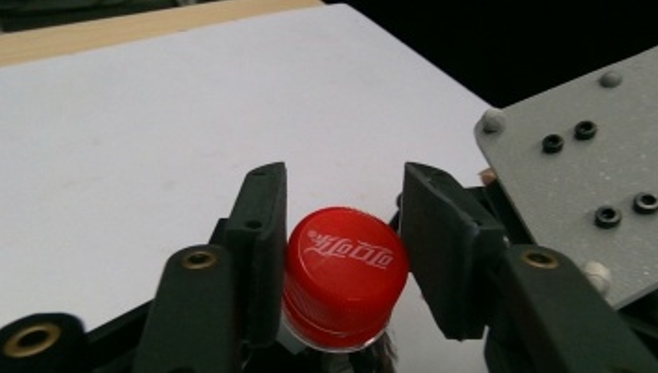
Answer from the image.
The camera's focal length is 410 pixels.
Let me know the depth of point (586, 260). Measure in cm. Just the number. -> 11.0
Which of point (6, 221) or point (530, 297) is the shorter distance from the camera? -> point (530, 297)
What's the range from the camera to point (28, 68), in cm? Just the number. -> 38.2
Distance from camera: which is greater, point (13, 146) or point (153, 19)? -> point (153, 19)
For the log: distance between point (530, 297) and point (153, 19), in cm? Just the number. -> 54.9
